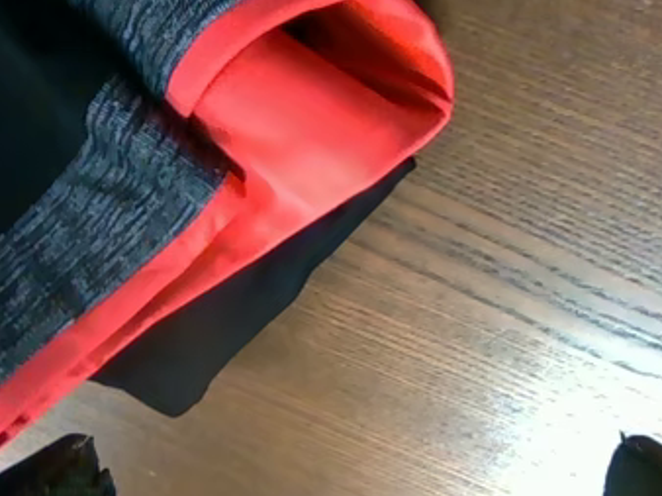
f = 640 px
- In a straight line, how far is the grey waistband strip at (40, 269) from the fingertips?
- 9.7cm
